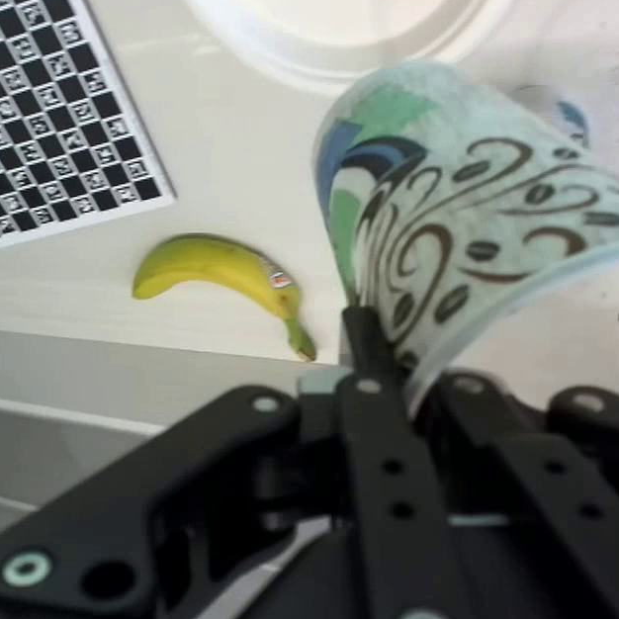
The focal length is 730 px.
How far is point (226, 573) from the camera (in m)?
0.12
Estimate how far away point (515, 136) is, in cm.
15.4
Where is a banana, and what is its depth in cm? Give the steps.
Pixel: (215, 268)
Edges: (145, 255), (300, 311)
Apparent span = sqrt((300 - 145)**2 + (311 - 255)**2) = 165 px
Real span ~ 15.0 cm
Depth = focal length * real span / apparent span = 730 * 15.0 / 165 = 66.4 cm
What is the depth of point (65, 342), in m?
0.85
